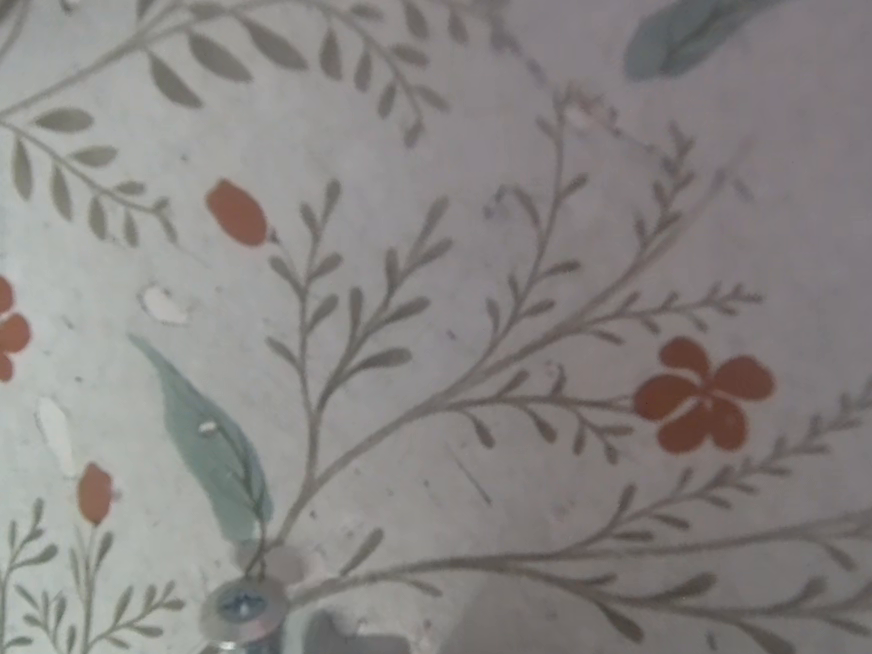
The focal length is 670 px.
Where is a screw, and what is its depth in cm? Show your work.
Location: (247, 606)
Edges: (202, 629), (281, 641)
Span in the image = √((281 - 202)² + (641 - 629)²) = 80 px
Real span ≈ 1.3 cm
Distance = focal length · real span / span in the image = 670 · 1.3 / 80 = 10.9 cm
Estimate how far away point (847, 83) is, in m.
0.07
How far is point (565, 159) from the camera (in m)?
0.08
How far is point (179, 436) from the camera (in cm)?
10.0
